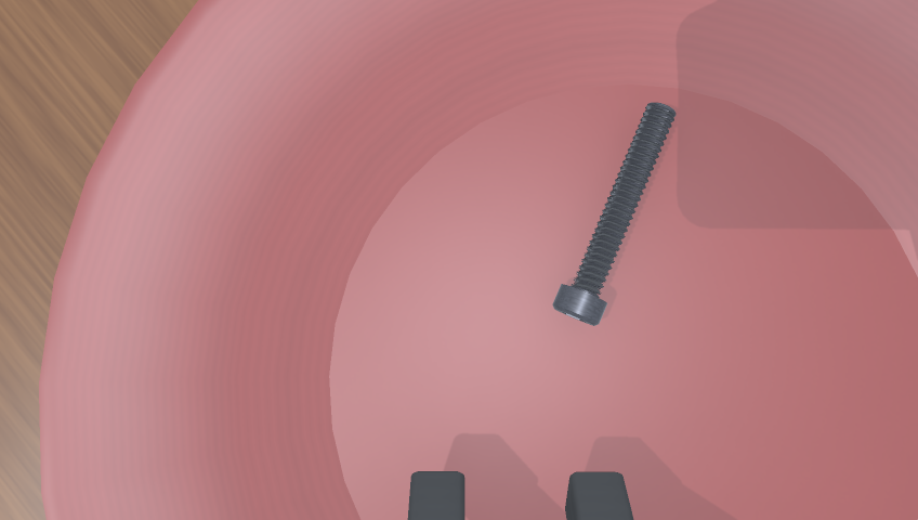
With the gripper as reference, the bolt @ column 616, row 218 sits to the right.
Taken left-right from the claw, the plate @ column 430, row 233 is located 0.016 meters to the left.
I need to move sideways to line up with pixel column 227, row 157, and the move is 0.052 meters to the left.
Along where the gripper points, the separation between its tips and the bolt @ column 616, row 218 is 0.032 meters.
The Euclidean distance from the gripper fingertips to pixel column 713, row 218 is 0.064 meters.
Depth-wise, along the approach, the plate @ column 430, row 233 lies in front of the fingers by 0.038 meters.
